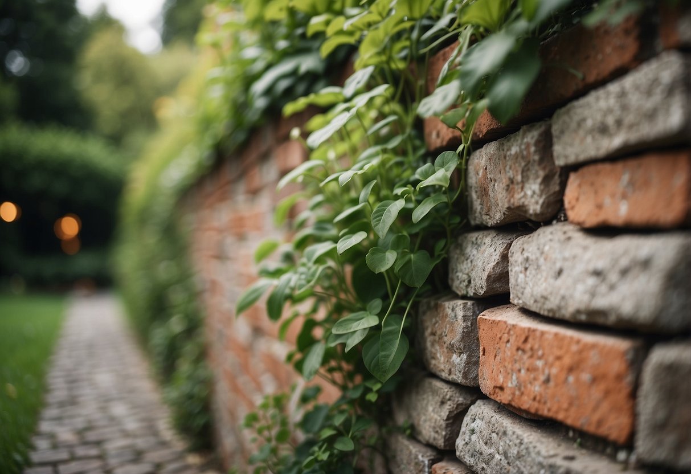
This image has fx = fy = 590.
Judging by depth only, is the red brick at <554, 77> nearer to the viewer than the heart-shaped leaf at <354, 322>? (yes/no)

yes

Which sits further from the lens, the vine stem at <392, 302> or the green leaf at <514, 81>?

It would be the vine stem.

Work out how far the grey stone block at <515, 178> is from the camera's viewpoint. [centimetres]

Roughly 51.8 cm from the viewpoint.

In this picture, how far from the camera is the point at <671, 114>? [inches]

That's 15.4 in.

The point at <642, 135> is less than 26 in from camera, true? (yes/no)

yes

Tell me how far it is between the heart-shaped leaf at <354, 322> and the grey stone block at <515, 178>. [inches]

My estimate is 8.8 in.

